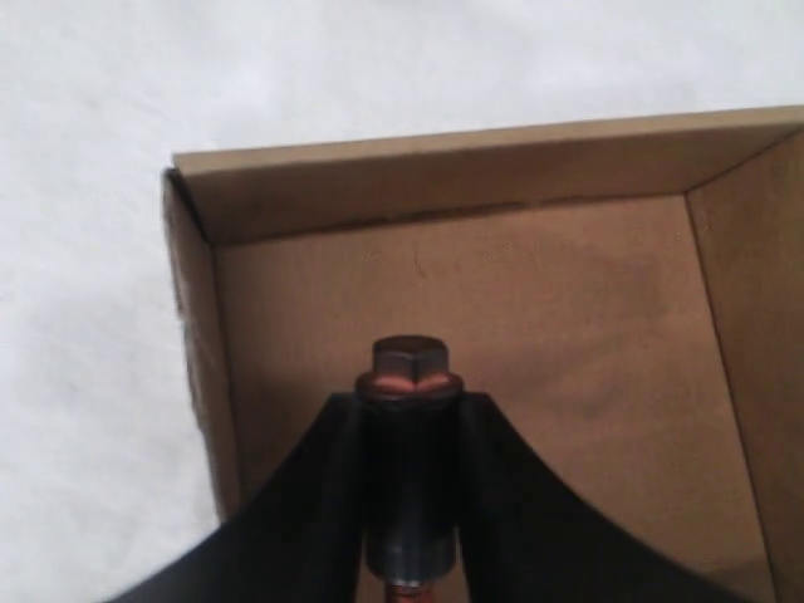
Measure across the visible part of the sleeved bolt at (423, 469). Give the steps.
True size: about 1.5 cm
Edge pixels: (368, 469), (456, 469)
Size in pixels = 456 - 368 = 88 px
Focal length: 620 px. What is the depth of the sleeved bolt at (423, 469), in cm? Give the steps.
Depth = focal length * true size / size in pixels = 620 * 1.5 / 88 = 10.6 cm
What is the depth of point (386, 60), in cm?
18.2
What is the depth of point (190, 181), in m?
0.119
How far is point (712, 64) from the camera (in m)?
0.204
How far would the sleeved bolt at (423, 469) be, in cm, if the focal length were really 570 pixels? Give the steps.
Depth = focal length * true size / size in pixels = 570 * 1.5 / 88 = 9.7 cm
